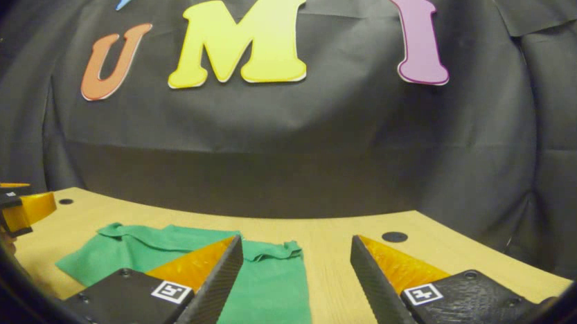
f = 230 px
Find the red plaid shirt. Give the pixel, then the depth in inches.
I don't see any red plaid shirt in this image.
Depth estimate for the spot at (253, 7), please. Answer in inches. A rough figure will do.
Depth: 18 inches.
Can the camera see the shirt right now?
Yes
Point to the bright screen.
The camera can't see the bright screen from here.
